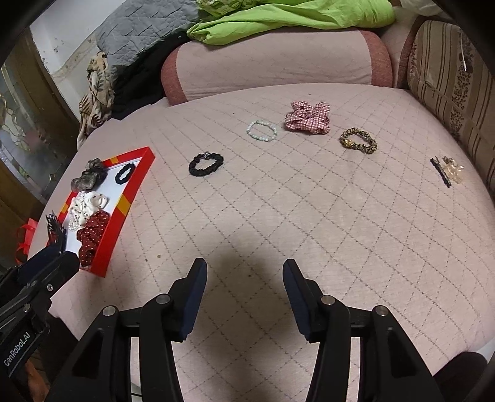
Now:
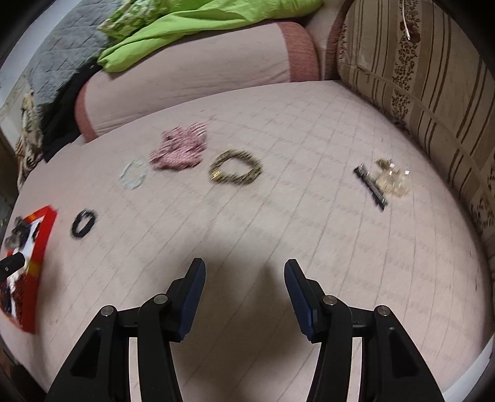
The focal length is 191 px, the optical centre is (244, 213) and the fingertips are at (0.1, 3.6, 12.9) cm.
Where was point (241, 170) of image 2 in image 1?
[364, 143]
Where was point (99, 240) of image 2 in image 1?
[235, 177]
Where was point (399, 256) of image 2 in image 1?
[460, 217]
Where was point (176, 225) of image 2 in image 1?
[323, 172]
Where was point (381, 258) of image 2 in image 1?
[451, 214]
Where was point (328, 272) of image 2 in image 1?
[426, 215]
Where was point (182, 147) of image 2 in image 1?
[317, 117]
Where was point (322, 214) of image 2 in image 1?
[417, 182]
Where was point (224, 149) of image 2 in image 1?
[347, 127]
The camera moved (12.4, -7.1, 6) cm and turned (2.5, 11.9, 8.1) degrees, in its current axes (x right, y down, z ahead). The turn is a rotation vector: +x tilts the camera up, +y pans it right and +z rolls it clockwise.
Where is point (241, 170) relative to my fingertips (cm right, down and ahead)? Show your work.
Match in image 1: (364, 143)
Lens distortion: too large to triangulate
Estimated depth ≈ 23.2 cm
Right of the camera ≈ -0.4 cm
Down from the camera ≈ -5.4 cm
Offset = (right, down, depth) − fingertips = (-0.4, -5.4, 23.2) − (0.1, 3.6, 12.9) = (-0.5, -9.0, 10.3) cm
Is that point where the fingertips would close? no
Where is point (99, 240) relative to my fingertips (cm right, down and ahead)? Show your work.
Match in image 1: (235, 177)
Lens distortion: too large to triangulate
Estimated depth ≈ 20.5 cm
Right of the camera ≈ -19.9 cm
Down from the camera ≈ 3.7 cm
Offset = (right, down, depth) − fingertips = (-19.9, 3.7, 20.5) − (0.1, 3.6, 12.9) = (-20.0, 0.1, 7.6) cm
Is that point where the fingertips would close? no
